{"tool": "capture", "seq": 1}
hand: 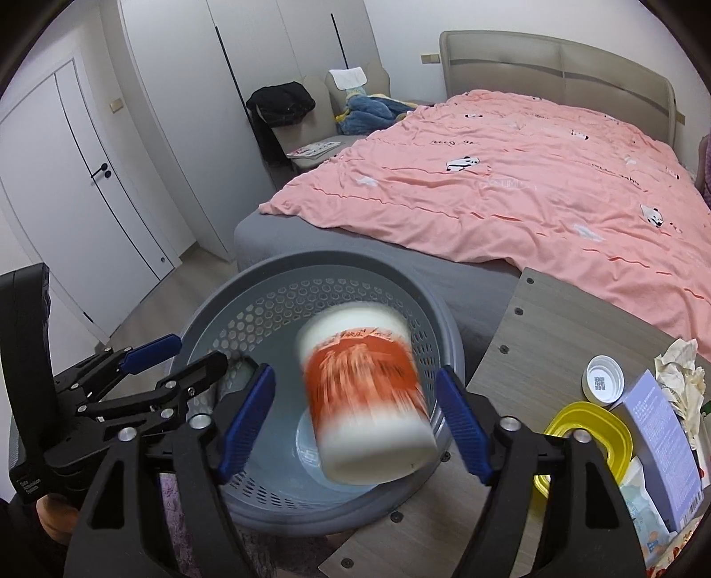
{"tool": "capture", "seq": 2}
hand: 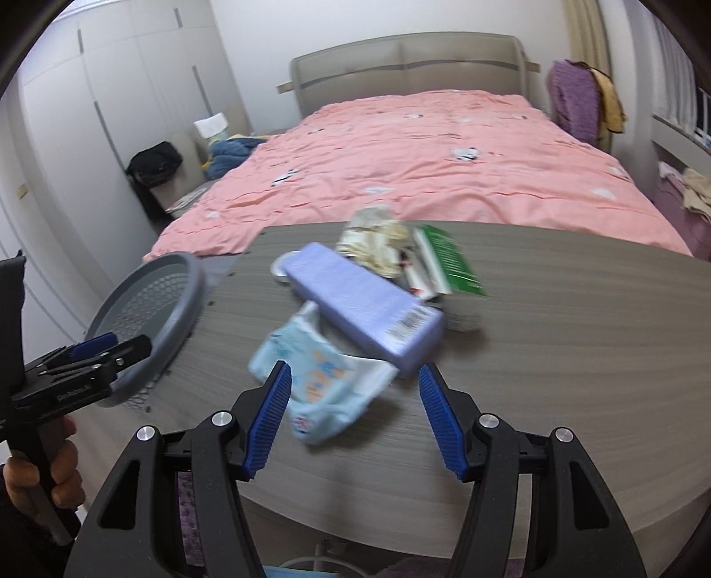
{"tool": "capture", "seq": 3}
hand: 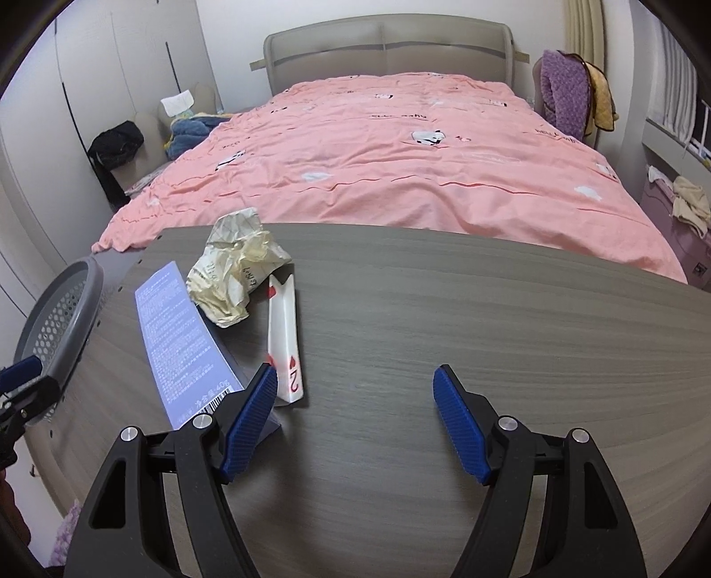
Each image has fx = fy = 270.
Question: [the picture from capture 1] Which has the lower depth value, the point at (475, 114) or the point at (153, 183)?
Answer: The point at (475, 114) is closer to the camera.

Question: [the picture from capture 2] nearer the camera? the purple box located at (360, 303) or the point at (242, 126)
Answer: The nearer one is the purple box located at (360, 303).

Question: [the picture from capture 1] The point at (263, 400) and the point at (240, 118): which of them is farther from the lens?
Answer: the point at (240, 118)

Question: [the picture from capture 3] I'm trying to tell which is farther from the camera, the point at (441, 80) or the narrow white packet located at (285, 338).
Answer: That's the point at (441, 80).

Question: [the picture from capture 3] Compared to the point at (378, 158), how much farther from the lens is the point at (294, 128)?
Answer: Just about 25.2 cm.

